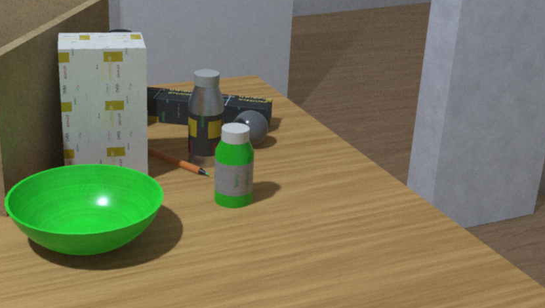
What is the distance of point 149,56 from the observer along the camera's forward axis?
9.312ft

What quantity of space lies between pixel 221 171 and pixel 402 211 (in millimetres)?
207

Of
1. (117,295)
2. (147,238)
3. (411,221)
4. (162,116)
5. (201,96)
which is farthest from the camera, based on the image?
(162,116)

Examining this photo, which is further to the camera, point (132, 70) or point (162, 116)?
point (162, 116)

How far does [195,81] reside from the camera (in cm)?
93.3

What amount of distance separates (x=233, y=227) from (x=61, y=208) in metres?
0.180

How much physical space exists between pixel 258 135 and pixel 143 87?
0.189 m

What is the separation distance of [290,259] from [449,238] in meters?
0.178

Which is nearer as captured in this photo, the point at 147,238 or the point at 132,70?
the point at 147,238

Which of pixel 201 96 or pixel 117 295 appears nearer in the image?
pixel 117 295

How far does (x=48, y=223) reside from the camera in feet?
2.646

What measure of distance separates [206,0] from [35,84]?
205.1 centimetres

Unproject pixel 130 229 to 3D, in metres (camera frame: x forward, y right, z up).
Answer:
(0.737, -0.132, -0.070)

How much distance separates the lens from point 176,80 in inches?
114.94

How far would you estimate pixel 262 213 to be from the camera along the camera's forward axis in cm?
86.5

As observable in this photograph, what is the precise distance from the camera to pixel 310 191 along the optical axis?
92.2cm

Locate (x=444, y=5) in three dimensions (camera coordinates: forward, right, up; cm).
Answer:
(218.5, 47.4, 40.8)

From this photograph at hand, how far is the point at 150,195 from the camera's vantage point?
818 millimetres

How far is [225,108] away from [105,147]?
21.9 cm

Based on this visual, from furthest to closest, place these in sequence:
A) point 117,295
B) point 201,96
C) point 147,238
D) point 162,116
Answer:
point 162,116, point 201,96, point 147,238, point 117,295

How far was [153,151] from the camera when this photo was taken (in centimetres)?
98.3

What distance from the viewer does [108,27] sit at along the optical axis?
1.045m

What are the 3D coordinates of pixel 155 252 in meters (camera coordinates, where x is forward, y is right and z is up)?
(0.779, -0.114, -0.097)
